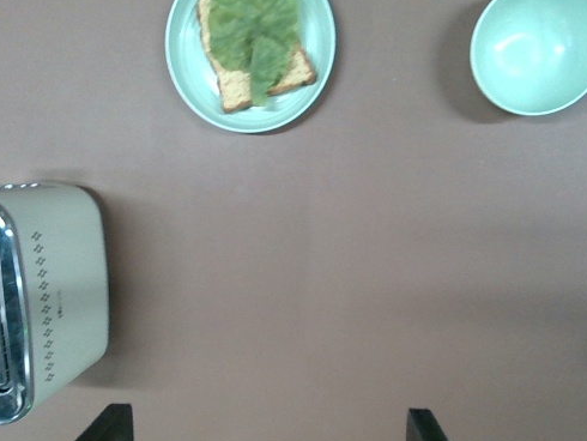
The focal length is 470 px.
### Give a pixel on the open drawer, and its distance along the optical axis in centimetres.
no open drawer in this image

### Can you confirm the toaster at (10,304) lies to the right of the end effector? Write 1 for yes and 0 for no.
0

